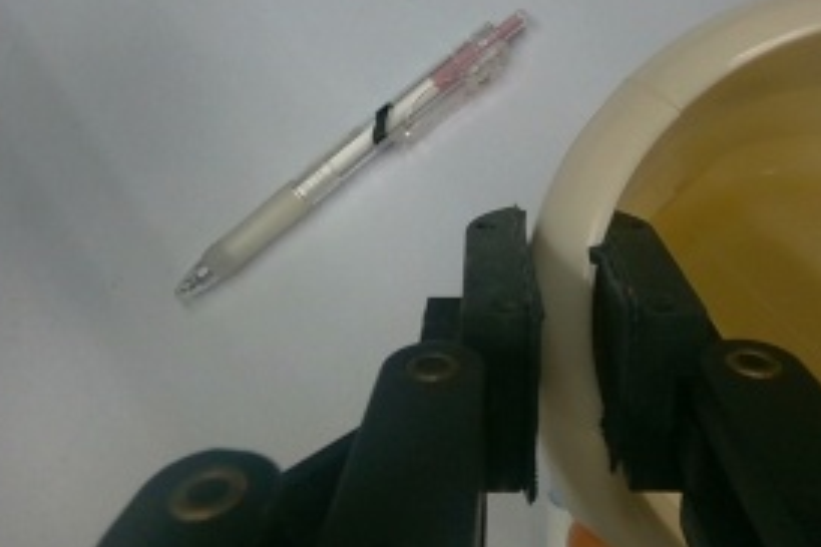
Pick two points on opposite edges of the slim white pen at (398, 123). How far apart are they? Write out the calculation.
Actual size: about 14.9 cm
Endpoints: (179, 296), (525, 23)
Size in pixels = sqrt((525 - 179)^2 + (296 - 23)^2) = 441 px
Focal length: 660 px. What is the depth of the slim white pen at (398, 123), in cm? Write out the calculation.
Depth = focal length * actual size / size in pixels = 660 * 14.9 / 441 = 22.3 cm
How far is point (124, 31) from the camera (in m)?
0.256
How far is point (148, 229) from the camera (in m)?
0.233
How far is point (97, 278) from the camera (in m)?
0.233
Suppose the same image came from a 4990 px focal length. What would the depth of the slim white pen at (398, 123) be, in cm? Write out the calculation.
Depth = focal length * actual size / size in pixels = 4990 * 14.9 / 441 = 168.6 cm
